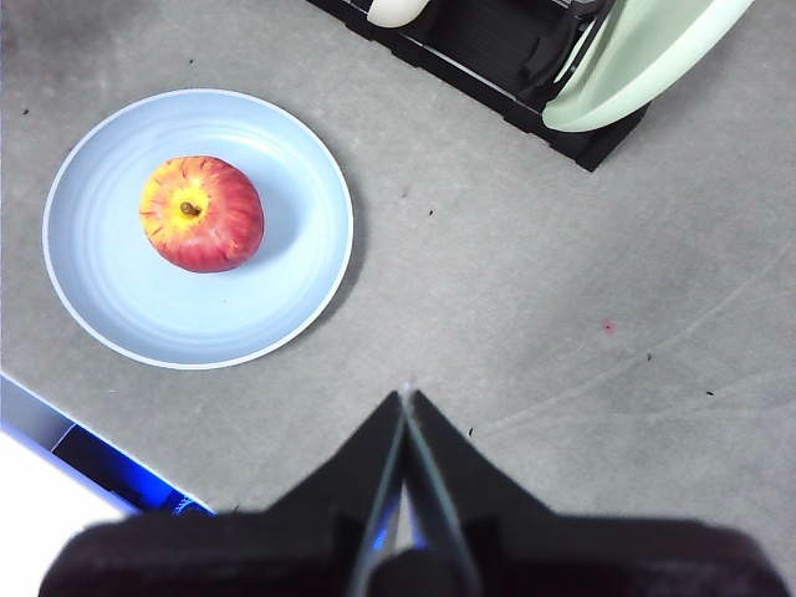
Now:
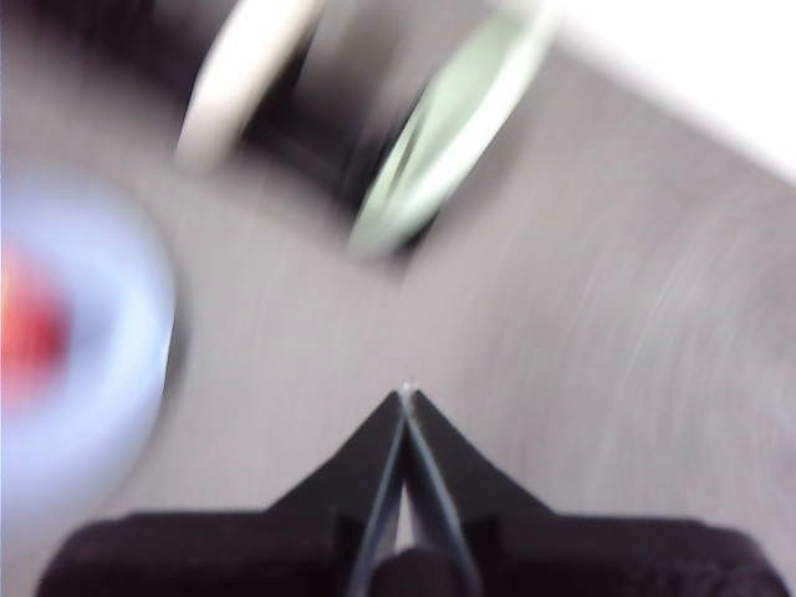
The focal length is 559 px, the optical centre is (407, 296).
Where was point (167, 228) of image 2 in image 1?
[350, 105]
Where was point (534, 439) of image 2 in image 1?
[726, 367]
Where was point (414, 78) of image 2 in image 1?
out of view
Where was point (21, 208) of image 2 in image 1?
[215, 78]
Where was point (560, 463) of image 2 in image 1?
[753, 396]
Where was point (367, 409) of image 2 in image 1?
[543, 314]
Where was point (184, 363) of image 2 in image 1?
[364, 248]
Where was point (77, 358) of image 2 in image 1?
[268, 234]
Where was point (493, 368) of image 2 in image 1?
[687, 284]
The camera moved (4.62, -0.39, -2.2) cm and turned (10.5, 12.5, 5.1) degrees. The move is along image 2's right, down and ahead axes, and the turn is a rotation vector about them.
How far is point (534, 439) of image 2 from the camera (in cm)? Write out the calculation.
Same point in image 1: (726, 367)
Lens distortion: small
With the camera's turn undone = (726, 367) rotated by (-10.5, -12.5, -5.1) degrees = (597, 441)
Disparity in x = 597 - 534 = 63 px
Pixels from centre = 597 - 407 = 190 px
Depth = (focal length * move right - pixels from centre * move ahead) / disparity = (559 * 4.62 - 190 * (-2.2)) / 63 = (2582.58 - (-418)) / 63 = 3000.58 / 63 = 47.6 cm
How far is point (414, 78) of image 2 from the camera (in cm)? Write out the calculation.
Same point in image 1: out of view, so can't triangulate
Depth by eye ≈ 60.9 cm
